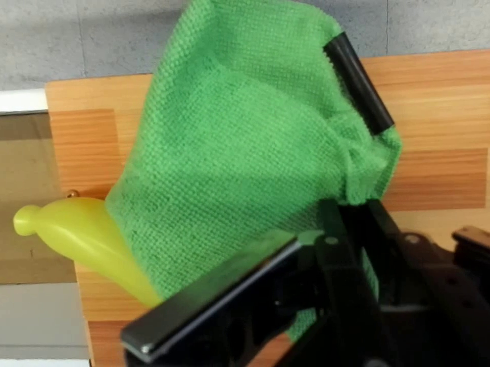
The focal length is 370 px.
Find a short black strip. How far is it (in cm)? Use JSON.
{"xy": [360, 83], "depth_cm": 16.7}
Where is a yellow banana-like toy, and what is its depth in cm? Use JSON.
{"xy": [87, 229], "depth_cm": 18.7}
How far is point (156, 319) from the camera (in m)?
0.087
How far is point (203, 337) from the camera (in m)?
0.089
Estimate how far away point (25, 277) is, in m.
0.339
